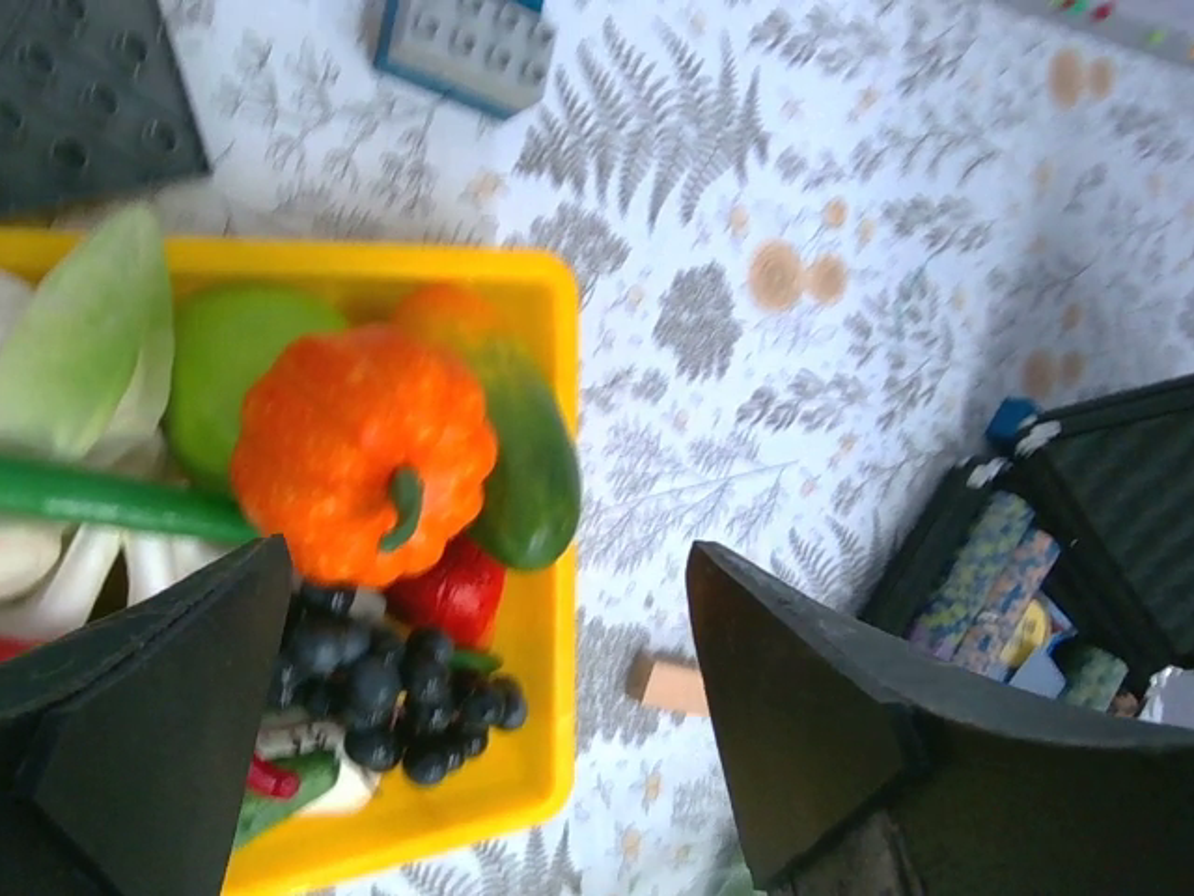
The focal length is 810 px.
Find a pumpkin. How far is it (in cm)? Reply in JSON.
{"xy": [362, 456], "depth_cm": 22.0}
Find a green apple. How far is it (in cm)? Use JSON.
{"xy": [237, 322], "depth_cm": 26.5}
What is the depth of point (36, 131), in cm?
28.4
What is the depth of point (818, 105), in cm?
45.0
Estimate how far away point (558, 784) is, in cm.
35.5
